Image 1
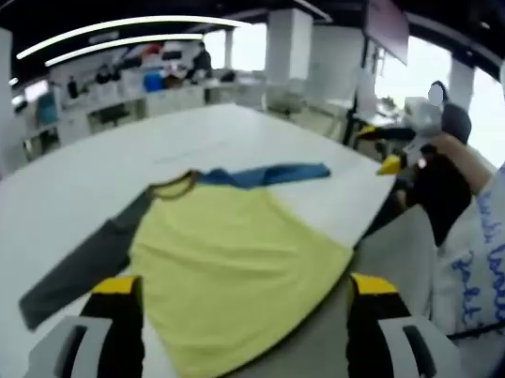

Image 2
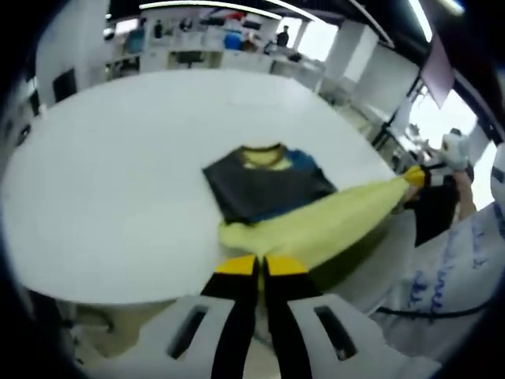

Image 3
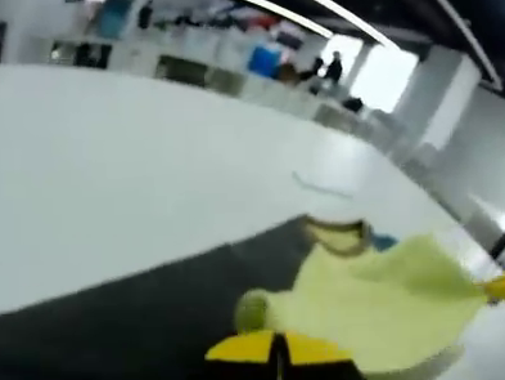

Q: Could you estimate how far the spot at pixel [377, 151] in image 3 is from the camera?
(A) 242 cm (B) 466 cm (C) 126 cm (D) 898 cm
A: C
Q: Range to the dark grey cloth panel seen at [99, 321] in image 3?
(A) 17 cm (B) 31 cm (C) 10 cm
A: A
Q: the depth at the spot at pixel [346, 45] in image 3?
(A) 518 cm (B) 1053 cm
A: A
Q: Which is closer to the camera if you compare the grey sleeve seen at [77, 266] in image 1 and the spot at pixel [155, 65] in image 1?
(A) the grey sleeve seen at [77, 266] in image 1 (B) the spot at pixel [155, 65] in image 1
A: A
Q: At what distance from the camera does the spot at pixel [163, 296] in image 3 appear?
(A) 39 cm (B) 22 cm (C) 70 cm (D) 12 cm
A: B
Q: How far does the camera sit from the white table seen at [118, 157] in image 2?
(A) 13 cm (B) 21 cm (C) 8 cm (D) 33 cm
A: D
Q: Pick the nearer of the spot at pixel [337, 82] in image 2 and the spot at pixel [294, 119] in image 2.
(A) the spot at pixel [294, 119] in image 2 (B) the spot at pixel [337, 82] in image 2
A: A
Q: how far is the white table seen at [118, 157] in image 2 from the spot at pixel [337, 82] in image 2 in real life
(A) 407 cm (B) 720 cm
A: A
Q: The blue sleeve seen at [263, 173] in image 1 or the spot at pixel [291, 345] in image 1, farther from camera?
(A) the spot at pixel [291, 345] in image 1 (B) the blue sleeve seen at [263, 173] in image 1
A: B
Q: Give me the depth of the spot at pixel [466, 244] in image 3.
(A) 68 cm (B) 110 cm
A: A
